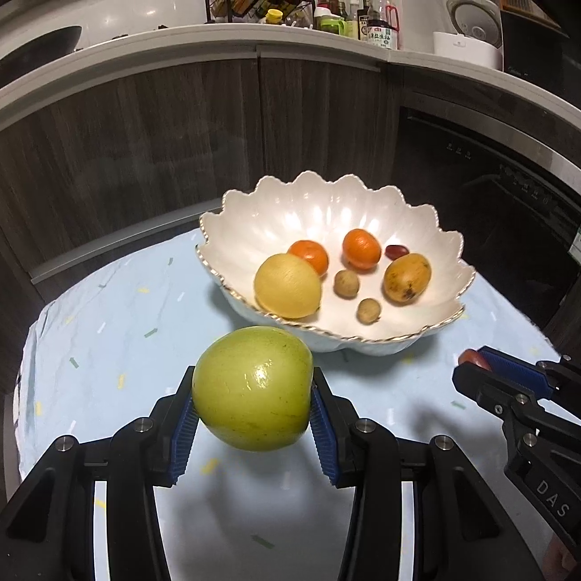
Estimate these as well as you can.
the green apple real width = 0.041 meters
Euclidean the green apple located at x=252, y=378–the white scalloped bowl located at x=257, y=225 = 0.280 meters
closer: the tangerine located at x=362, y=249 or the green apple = The green apple
